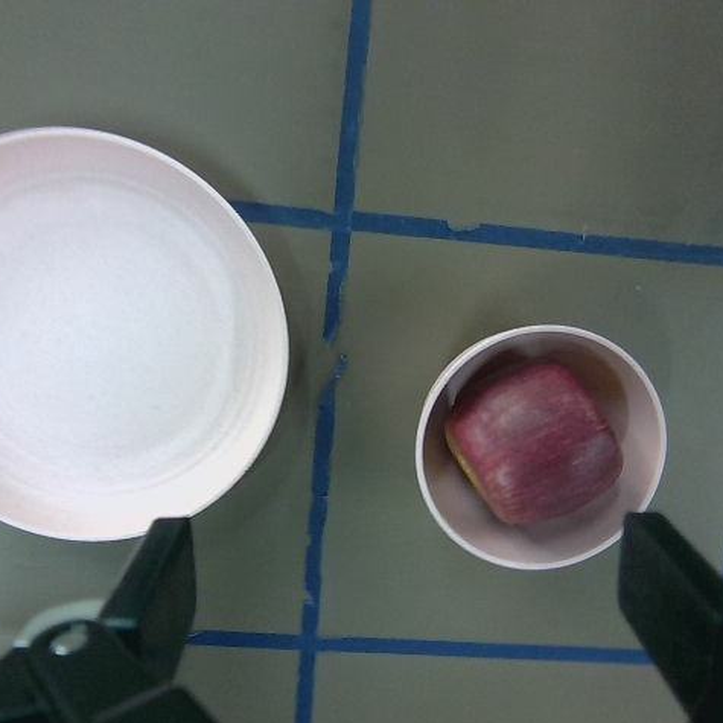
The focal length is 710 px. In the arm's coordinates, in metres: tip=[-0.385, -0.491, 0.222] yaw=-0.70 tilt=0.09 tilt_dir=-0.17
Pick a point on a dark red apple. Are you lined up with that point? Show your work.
Dark red apple: pixel (531, 440)
Spot straight below the gripper: (352, 369)
Gap right in the image ≈ 0.076 m
Gap up in the image ≈ -0.021 m
Image right, in the arm's axes = (cos(yaw), sin(yaw)) = (cos(-0.70), sin(-0.70)) = (0.765, -0.644)
Image up, in the arm's axes = (-sin(yaw), cos(yaw)) = (0.644, 0.765)
Move = gap right · image right + gap up · image up = 0.076 · (0.765, -0.644) + (-0.021) · (0.644, 0.765) = (0.045, -0.065) m
New position = tip + move = (-0.385, -0.491) + (0.045, -0.065) = (-0.340, -0.556) m
Length of the move = √(0.045² + (-0.065)²) = 0.079 m
Lined up (within 0.02 m)? 0.079 ≥ 0.02, so no
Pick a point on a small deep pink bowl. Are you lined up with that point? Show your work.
Small deep pink bowl: pixel (617, 381)
Spot straight below the gripper: (352, 369)
Gap right in the image ≈ 0.125 m
Gap up in the image ≈ -0.002 m
Image right, in the arm's axes = (cos(yaw), sin(yaw)) = (cos(-0.70), sin(-0.70)) = (0.765, -0.644)
Image up, in the arm's axes = (-sin(yaw), cos(yaw)) = (0.644, 0.765)
Move = gap right · image right + gap up · image up = 0.125 · (0.765, -0.644) + (-0.002) · (0.644, 0.765) = (0.094, -0.082) m
New position = tip + move = (-0.385, -0.491) + (0.094, -0.082) = (-0.291, -0.573) m
Length of the move = √(0.094² + (-0.082)²) = 0.125 m
Lined up (within 0.02 m)? 0.125 ≥ 0.02, so no
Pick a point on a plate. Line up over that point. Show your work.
Plate: pixel (78, 323)
Spot straight below the gripper: (352, 369)
Gap right in the image ≈ -0.139 m
Gap up in the image ≈ 0.028 m
Image right, in the arm's axes = (cos(yaw), sin(yaw)) = (cos(-0.70), sin(-0.70)) = (0.765, -0.644)
Image up, in the arm's axes = (-sin(yaw), cos(yaw)) = (0.644, 0.765)
Move = gap right · image right + gap up · image up = -0.139 · (0.765, -0.644) + 0.028 · (0.644, 0.765) = (-0.088, 0.111) m
New position = tip + move = (-0.385, -0.491) + (-0.088, 0.111) = (-0.473, -0.380) m
Length of the move = √((-0.088)² + 0.111²) = 0.142 m
Lined up already (within 0.02 m)? 0.142 ≥ 0.02, so no
